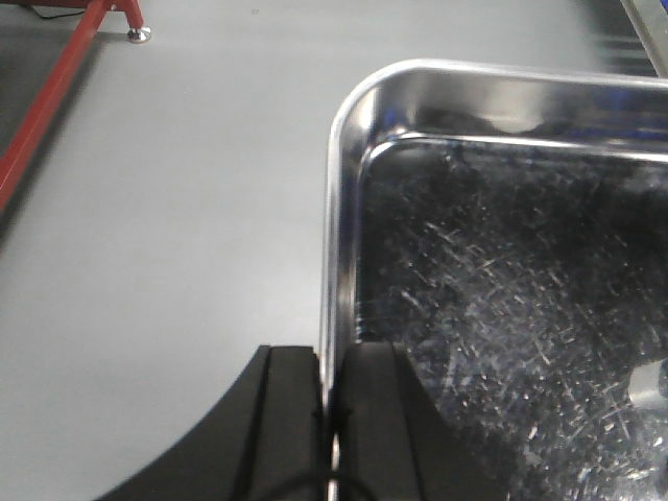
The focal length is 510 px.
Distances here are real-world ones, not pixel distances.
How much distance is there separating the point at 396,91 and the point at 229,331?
1.070 meters

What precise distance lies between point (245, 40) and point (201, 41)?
0.495 ft

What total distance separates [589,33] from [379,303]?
6.698 ft

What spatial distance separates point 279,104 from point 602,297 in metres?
1.498

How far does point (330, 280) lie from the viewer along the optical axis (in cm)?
20.1

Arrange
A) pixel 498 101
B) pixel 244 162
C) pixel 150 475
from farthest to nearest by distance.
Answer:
pixel 244 162
pixel 498 101
pixel 150 475

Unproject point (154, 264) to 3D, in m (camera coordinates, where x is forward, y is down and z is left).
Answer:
(1.312, 0.095, 0.424)

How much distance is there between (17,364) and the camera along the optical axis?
1.167 meters

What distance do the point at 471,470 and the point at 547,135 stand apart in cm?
19.9

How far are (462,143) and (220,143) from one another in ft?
4.474

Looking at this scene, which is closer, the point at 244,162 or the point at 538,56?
the point at 244,162

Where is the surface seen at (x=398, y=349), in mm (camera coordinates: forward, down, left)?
(121, 29, -18)

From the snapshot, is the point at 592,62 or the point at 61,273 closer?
the point at 61,273

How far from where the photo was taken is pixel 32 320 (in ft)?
4.017

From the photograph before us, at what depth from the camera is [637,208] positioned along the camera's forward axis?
23.9 centimetres

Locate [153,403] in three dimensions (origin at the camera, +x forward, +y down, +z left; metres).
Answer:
(1.130, 0.383, 0.366)

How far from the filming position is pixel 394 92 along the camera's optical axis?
8.97 inches

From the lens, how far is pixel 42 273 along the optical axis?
1.291m

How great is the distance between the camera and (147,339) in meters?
1.206

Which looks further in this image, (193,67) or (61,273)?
(193,67)

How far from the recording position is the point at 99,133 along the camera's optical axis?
155.2 cm

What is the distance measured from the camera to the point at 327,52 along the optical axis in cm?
178.6

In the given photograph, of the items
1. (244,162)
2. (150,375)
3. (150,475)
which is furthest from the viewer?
(244,162)
